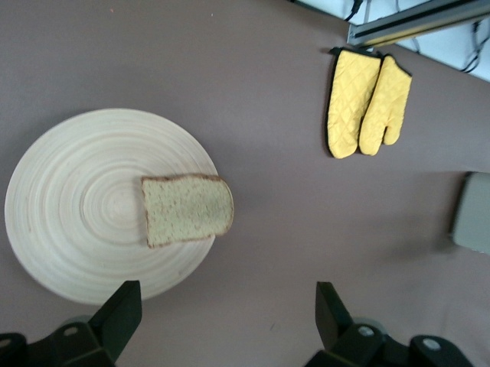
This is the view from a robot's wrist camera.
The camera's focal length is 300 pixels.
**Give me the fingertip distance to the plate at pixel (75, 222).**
37.0 centimetres

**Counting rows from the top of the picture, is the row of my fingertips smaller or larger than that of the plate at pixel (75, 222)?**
larger

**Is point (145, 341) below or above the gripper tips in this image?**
below

